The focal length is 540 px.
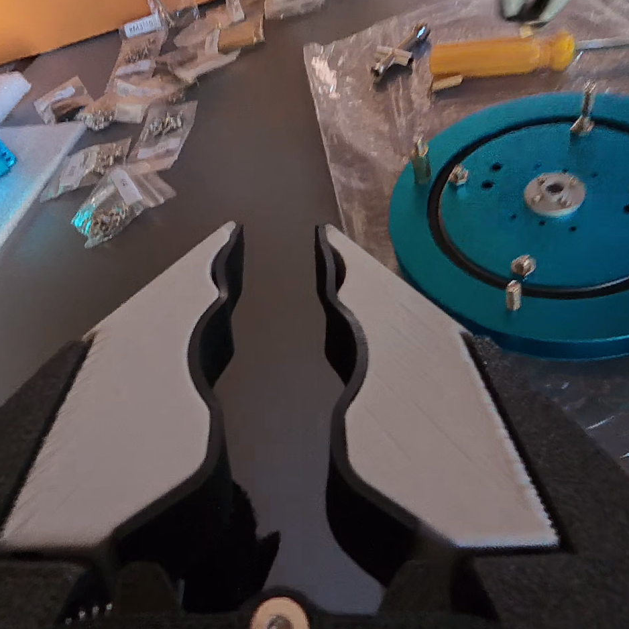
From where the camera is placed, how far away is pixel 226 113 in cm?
33.3

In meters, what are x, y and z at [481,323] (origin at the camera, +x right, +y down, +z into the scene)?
(0.054, 0.002, 0.182)

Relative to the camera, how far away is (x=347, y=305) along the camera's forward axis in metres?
0.10

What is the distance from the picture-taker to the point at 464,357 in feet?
0.30

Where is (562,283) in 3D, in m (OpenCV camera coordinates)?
(0.081, -0.011, 0.182)

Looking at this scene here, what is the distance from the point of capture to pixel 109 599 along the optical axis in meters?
0.07

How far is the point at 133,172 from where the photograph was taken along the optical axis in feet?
1.02

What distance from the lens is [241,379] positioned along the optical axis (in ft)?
0.73

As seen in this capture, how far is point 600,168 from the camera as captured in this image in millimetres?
203

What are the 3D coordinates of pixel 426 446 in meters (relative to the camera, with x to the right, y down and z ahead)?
(0.015, 0.018, 0.077)

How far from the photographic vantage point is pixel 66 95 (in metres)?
0.40

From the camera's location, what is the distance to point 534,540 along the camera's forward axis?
0.07 meters
